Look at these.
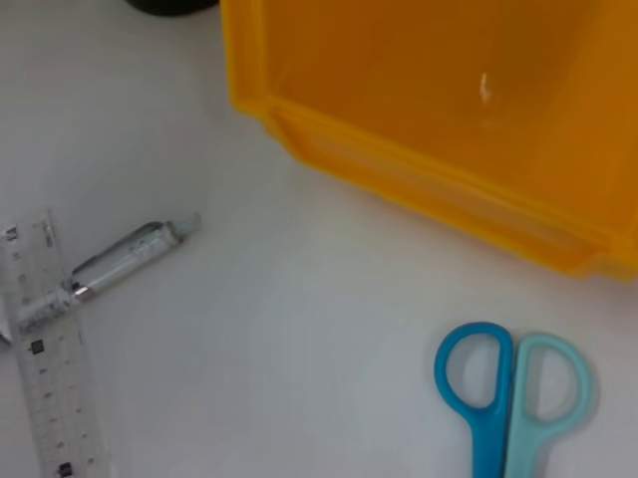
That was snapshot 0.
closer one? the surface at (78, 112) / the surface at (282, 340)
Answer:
surface at (282, 340)
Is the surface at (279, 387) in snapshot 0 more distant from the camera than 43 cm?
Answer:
No.
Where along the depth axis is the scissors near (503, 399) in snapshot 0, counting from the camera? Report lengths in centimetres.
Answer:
21.4
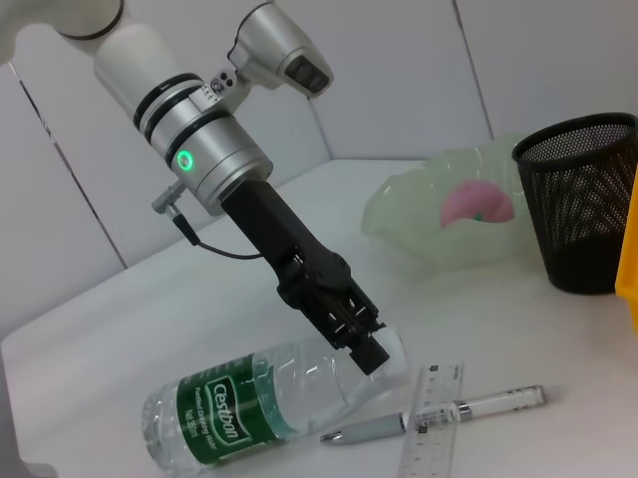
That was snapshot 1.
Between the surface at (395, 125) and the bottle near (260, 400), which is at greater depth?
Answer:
surface at (395, 125)
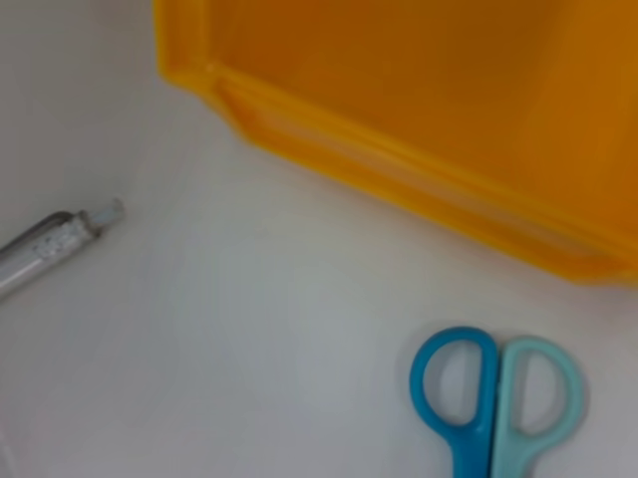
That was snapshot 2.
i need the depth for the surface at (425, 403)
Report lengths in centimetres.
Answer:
19.2
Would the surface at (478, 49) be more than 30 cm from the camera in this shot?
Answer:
No.
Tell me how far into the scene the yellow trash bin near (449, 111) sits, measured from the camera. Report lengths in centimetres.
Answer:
20.9
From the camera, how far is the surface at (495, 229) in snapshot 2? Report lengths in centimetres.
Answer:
17.1
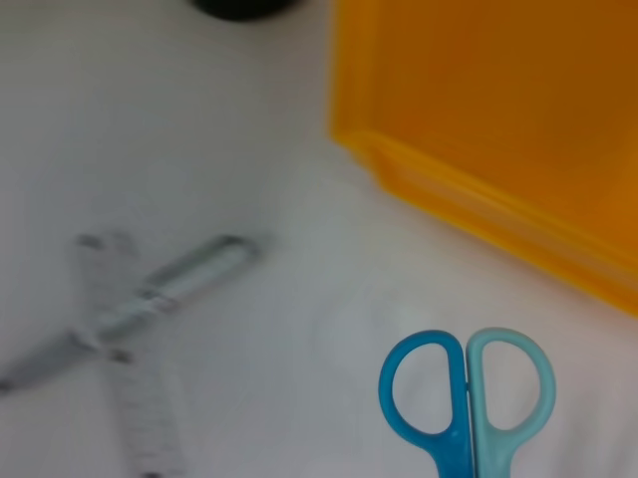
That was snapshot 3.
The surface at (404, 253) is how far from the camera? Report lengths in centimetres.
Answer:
25.5
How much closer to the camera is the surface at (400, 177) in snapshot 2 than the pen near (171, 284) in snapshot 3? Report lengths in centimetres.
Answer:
9.6
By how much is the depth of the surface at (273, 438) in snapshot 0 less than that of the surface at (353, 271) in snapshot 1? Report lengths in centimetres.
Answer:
39.2
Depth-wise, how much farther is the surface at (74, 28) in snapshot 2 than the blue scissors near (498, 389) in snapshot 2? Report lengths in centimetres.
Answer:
3.3
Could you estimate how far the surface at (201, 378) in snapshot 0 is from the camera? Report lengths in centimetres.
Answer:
24.1
